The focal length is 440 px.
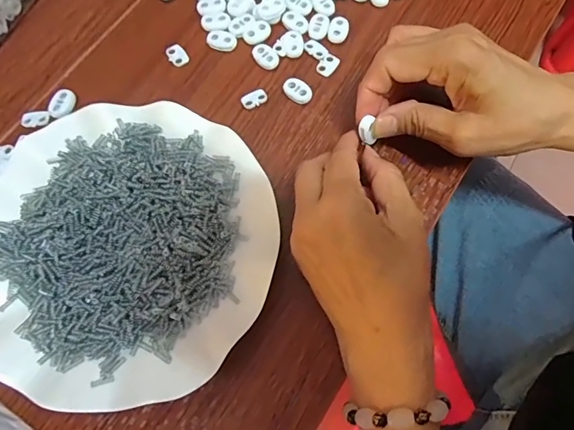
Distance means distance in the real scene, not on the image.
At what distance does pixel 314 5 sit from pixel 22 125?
23.2 cm

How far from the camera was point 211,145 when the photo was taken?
295mm

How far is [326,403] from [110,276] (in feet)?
0.493

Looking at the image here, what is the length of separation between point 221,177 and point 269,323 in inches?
3.87

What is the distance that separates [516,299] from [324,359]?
8.97 inches

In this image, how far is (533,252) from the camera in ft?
1.281

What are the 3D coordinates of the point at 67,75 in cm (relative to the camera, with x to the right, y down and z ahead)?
(-16.1, -10.4, 34.4)

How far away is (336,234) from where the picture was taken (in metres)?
0.224

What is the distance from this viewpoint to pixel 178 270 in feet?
0.902

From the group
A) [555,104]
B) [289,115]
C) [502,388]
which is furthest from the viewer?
[502,388]

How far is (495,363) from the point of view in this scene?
38.6cm

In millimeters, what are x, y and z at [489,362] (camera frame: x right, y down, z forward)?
(188, 138, 390)

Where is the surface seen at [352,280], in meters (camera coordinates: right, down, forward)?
(0.035, 0.035, 0.230)

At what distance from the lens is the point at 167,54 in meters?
0.345

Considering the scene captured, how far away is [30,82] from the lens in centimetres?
35.1

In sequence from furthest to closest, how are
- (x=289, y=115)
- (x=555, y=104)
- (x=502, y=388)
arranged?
(x=502, y=388), (x=289, y=115), (x=555, y=104)

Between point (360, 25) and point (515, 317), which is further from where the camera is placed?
point (515, 317)

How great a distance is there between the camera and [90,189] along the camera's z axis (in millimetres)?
293

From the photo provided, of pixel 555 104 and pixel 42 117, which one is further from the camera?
pixel 42 117

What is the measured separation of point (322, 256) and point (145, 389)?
0.400 ft

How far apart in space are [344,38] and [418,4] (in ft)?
0.233

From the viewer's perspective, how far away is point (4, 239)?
0.286 metres
